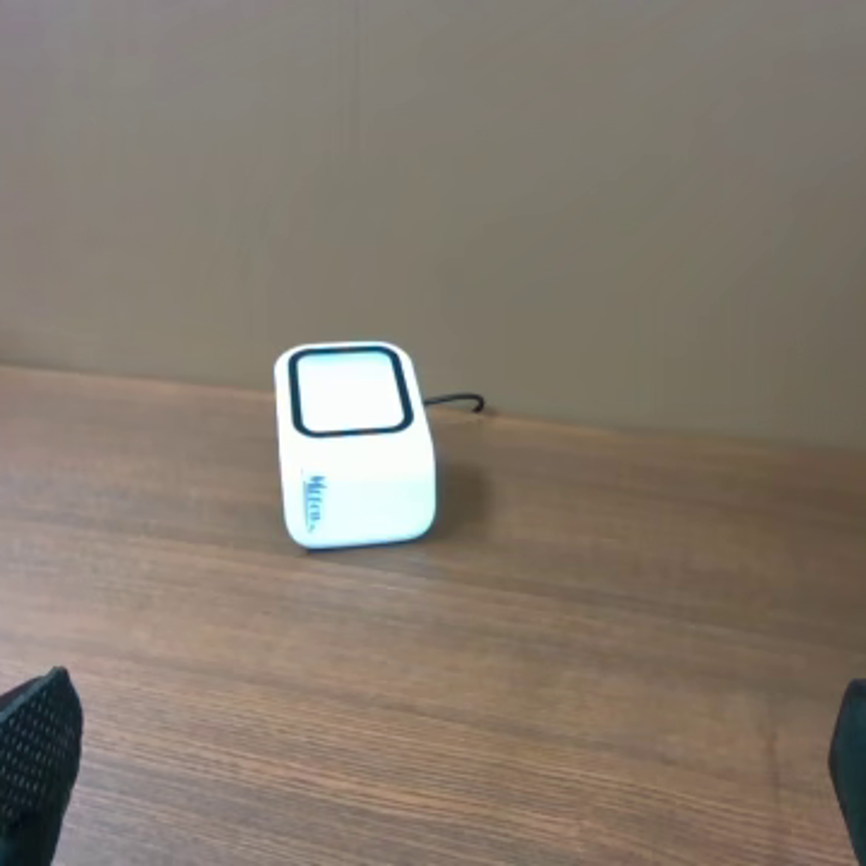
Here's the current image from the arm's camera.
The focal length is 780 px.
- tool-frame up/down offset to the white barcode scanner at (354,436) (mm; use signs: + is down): 125
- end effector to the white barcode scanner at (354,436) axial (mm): 349
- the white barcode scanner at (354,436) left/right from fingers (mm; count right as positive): -63
